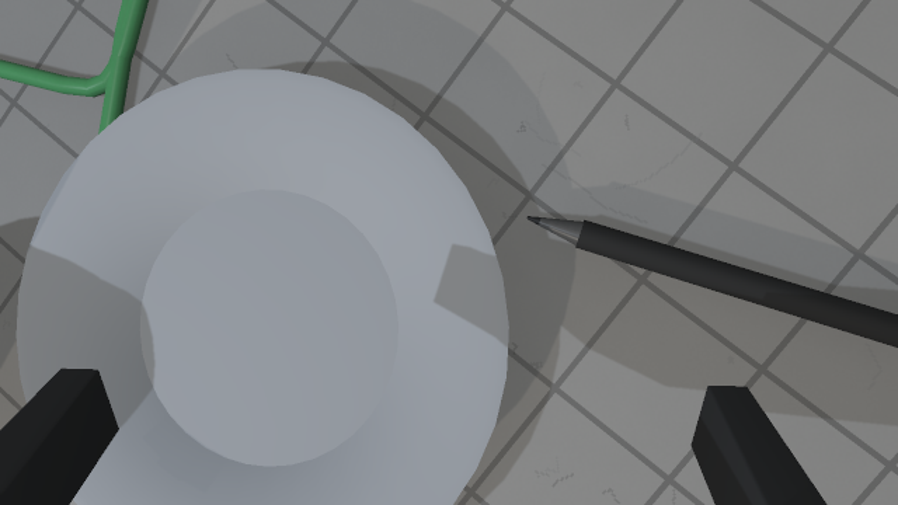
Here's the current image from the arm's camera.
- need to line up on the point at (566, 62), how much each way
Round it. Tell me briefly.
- Roughly 4 cm to the right and 4 cm up.
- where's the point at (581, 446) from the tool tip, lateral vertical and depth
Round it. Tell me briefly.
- Move the gripper 4 cm to the right, 5 cm down and 4 cm forward.
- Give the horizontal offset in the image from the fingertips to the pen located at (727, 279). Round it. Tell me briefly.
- About 8 cm to the right.
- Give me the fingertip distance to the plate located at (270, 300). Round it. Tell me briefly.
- I estimate 9 cm.
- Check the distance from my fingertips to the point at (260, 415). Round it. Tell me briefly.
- 9 cm away.
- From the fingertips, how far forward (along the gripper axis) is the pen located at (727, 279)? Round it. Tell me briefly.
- About 6 cm, forward only.
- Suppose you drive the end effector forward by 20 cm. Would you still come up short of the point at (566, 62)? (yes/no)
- no
